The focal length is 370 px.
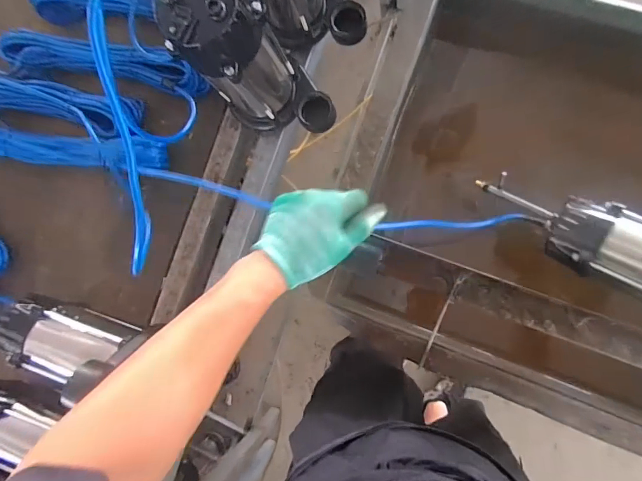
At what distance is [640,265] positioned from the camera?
1.326ft

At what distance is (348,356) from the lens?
0.721 m

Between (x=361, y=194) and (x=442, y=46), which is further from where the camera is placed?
(x=442, y=46)

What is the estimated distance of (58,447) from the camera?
293 mm

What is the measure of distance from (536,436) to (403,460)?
3.838 ft

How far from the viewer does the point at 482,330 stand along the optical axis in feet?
3.193

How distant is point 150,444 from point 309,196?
0.255 metres

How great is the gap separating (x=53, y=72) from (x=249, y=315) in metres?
0.593

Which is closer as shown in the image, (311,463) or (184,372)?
(184,372)

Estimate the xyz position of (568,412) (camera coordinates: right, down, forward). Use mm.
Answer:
(328, 226, 474)

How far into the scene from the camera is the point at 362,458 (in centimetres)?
43.7

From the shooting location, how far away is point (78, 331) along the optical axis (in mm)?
543

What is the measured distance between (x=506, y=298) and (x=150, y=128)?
0.614m

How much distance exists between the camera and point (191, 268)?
605 mm

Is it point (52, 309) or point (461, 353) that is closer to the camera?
point (461, 353)

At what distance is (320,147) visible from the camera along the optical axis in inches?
52.49

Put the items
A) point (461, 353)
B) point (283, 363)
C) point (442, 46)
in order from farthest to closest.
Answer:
1. point (283, 363)
2. point (442, 46)
3. point (461, 353)

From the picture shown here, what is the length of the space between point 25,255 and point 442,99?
2.657ft

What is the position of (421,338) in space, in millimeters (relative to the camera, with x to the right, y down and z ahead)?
(145, 139, 523)

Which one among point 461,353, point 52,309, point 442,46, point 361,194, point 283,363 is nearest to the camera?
point 361,194

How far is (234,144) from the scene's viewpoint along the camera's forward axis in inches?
23.51

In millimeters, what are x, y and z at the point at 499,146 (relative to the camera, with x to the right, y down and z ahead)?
(395, -209, 781)

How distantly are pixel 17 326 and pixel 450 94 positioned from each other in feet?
2.683
